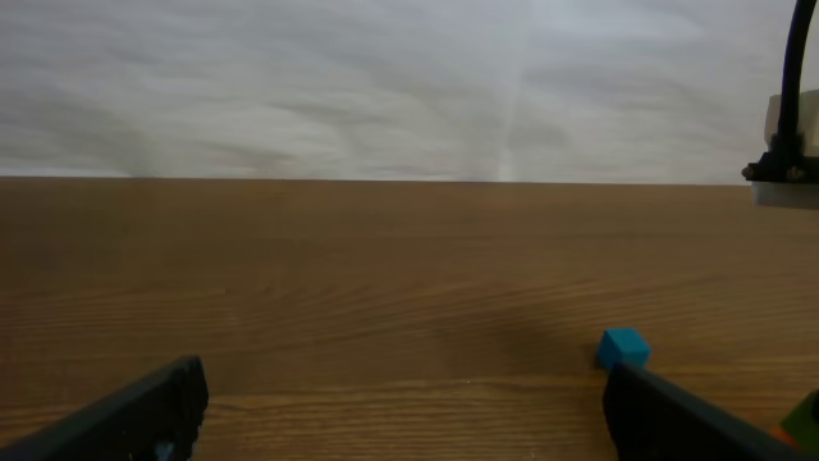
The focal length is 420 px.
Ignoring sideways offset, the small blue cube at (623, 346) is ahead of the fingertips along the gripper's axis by 19.0 centimeters.
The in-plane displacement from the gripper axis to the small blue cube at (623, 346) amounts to 16.4 centimeters right and 15.2 centimeters down.
